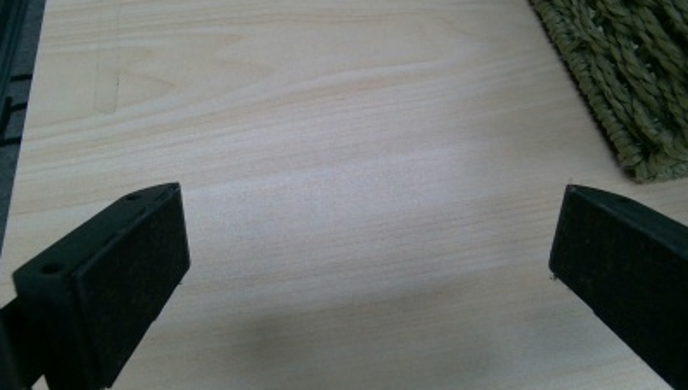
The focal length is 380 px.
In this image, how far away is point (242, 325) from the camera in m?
0.120

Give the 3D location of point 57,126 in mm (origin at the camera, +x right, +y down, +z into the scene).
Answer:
(-115, -27, 150)

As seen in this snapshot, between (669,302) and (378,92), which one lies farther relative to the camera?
(378,92)

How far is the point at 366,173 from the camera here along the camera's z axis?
141 mm

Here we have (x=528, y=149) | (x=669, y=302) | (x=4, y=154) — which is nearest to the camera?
(x=669, y=302)

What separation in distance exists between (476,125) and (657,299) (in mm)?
94

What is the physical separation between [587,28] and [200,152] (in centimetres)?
15.5

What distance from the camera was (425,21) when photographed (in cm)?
17.1

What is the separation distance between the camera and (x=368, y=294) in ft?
0.406

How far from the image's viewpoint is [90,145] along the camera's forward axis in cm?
14.6

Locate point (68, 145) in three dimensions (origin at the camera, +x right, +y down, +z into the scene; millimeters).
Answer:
(-109, -19, 146)

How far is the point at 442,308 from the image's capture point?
4.81 inches

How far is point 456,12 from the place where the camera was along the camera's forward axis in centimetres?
17.3

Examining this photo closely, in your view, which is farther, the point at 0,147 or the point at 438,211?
the point at 0,147

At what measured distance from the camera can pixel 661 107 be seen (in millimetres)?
121

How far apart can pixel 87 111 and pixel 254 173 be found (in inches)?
3.03

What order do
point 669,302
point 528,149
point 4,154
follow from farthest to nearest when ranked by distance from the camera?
1. point 4,154
2. point 528,149
3. point 669,302

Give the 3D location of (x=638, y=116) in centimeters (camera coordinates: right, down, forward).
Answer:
(10.1, -2.7, 12.7)

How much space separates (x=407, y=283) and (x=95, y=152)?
128 millimetres

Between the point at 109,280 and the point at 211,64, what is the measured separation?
123mm

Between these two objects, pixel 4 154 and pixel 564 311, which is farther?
pixel 4 154

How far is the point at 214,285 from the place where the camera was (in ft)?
0.411

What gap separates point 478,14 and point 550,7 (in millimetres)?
30
